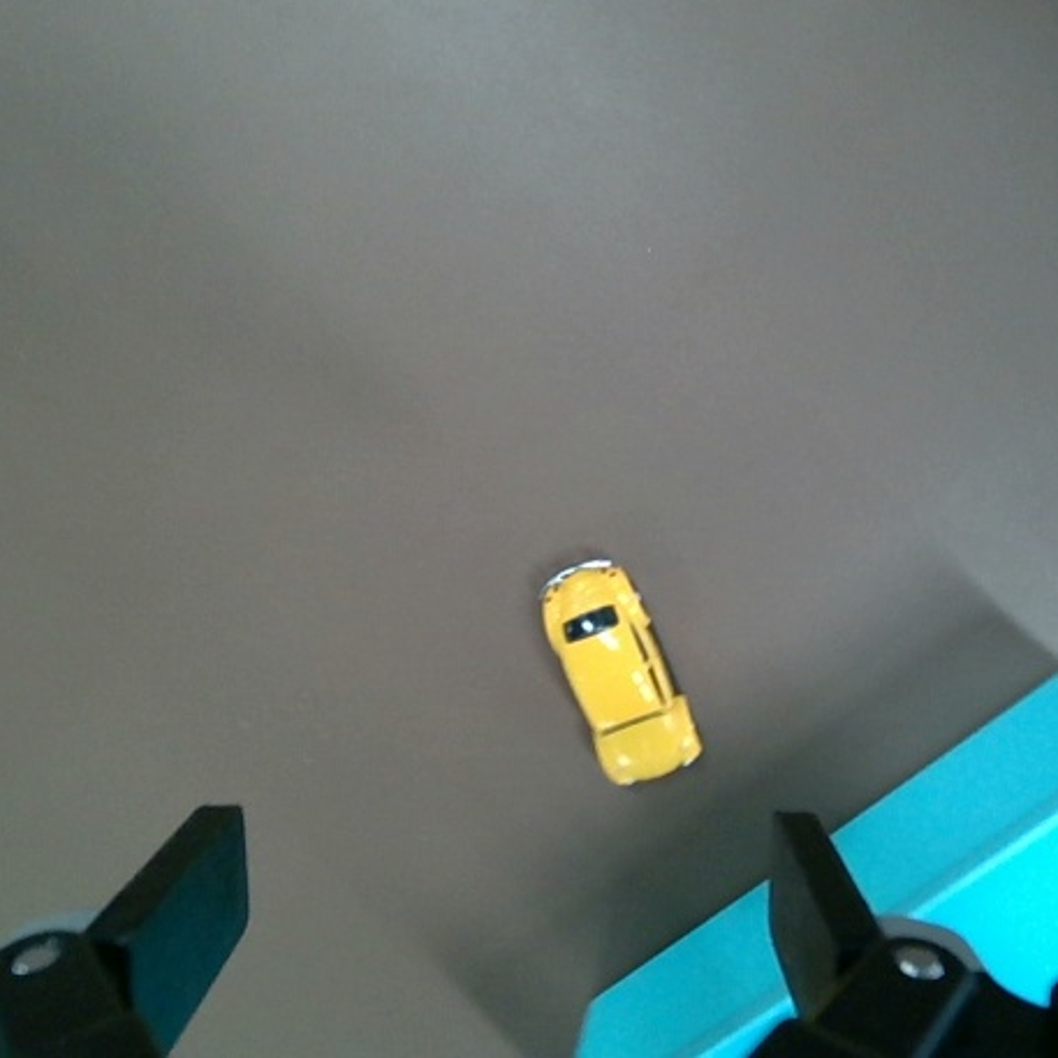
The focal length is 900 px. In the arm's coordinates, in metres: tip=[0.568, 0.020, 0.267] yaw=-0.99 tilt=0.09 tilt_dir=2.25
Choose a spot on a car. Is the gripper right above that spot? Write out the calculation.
Car: pixel (616, 672)
Where the gripper would land: (595, 563)
Offset right in the image: about 0.011 m
Offset up in the image: about -0.044 m
Image right, in the arm's axes = (cos(yaw), sin(yaw)) = (cos(-0.99), sin(-0.99)) = (0.549, -0.836)
Image up, in the arm's axes = (-sin(yaw), cos(yaw)) = (0.836, 0.549)
Move = offset right * image right + offset up * image up = 0.011 * (0.549, -0.836) + (-0.044) * (0.836, 0.549) = (-0.031, -0.033) m
New position = tip + move = (0.568, 0.020) + (-0.031, -0.033) = (0.537, -0.013) m
Distance to move = sqrt((-0.031)^2 + (-0.033)^2) = 0.045 m
Lined up (within 0.02 m)? 0.045 >= 0.02, so no
